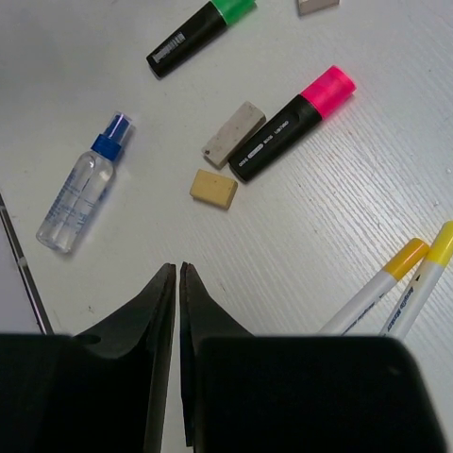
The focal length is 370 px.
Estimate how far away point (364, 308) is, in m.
0.248
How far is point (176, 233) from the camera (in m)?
0.306
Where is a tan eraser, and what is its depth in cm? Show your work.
Position in the image: (248, 118)
Endpoints: (209, 161), (258, 108)
Size in the image = sqrt((258 - 209)**2 + (161 - 108)**2) = 72 px
Actual size ~ 5.6 cm
Depth = focal length * actual size / size in the image = 370 * 5.6 / 72 = 28.8 cm
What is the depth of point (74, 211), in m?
0.317
